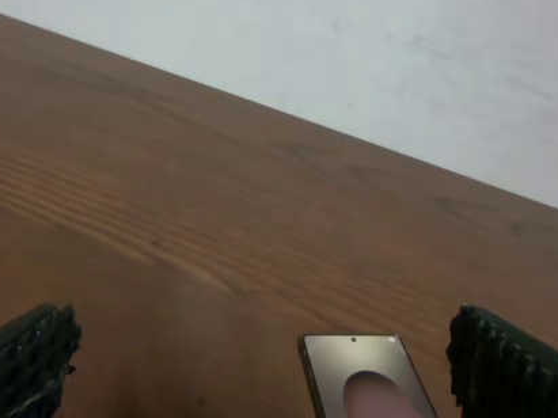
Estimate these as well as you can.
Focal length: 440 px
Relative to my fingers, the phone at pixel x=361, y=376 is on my right.
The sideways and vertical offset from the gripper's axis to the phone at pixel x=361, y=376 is 0.06 m right and 0.17 m down.
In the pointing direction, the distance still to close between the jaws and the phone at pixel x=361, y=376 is 0.12 m.
